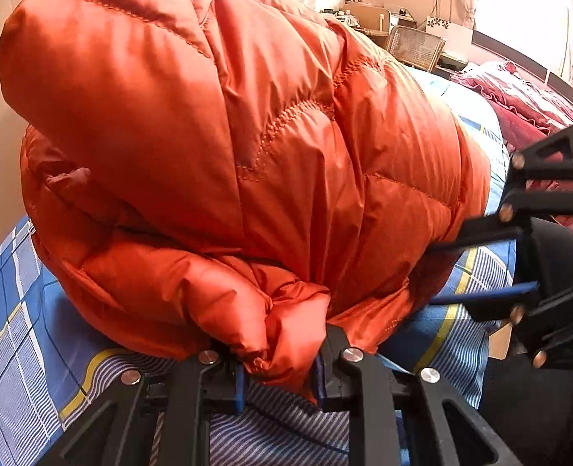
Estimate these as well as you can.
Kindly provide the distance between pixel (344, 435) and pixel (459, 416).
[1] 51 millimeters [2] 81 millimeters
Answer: [2] 81 millimeters
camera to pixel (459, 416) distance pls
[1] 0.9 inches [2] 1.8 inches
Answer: [2] 1.8 inches
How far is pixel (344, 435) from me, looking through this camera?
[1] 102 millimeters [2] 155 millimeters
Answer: [1] 102 millimeters
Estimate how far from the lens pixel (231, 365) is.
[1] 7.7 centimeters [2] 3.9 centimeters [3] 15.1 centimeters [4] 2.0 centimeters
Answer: [1] 7.7 centimeters
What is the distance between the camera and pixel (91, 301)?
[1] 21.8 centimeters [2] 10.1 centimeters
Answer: [2] 10.1 centimeters
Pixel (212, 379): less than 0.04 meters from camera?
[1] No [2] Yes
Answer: [1] No
